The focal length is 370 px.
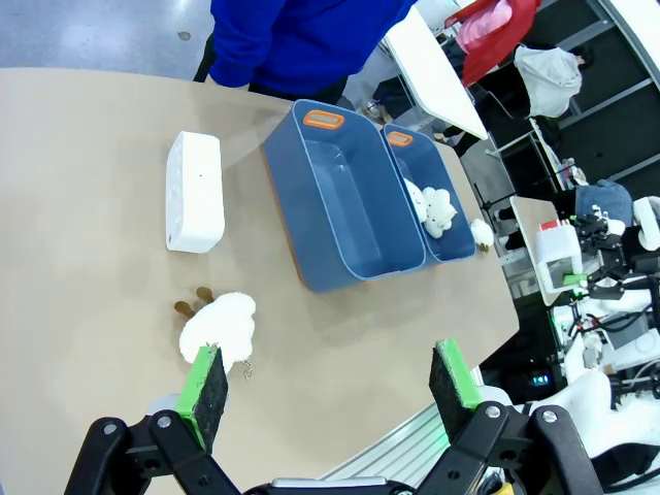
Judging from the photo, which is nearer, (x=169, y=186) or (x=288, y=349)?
(x=169, y=186)

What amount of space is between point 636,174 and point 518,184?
1606mm

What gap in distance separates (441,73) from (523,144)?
11.184 ft

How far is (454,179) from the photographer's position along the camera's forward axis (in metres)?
1.025

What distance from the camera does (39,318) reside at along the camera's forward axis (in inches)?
11.28

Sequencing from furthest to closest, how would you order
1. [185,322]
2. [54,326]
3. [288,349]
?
[288,349] → [185,322] → [54,326]

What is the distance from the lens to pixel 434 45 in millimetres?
1518

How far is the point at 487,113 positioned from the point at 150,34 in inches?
96.33

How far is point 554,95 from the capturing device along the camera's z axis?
2.139 metres

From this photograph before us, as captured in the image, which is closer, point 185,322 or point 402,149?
point 185,322

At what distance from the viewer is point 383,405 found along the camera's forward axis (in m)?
0.545

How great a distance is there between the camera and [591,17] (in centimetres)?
268.9

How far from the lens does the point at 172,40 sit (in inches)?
63.68

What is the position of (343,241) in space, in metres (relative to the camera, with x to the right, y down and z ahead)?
(0.023, -0.018, 0.603)

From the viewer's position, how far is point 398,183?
0.614m

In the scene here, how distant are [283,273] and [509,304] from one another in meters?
0.781

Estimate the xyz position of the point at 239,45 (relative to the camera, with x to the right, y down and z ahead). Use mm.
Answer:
(-137, -316, 500)

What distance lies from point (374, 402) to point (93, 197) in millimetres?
479

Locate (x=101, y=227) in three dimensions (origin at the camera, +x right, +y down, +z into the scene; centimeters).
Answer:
(-25.2, -2.8, 36.1)

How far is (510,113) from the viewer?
250.5cm

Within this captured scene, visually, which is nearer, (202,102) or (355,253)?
(202,102)

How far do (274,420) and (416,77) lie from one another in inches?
45.76

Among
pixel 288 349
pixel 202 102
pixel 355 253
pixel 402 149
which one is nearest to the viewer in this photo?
pixel 288 349
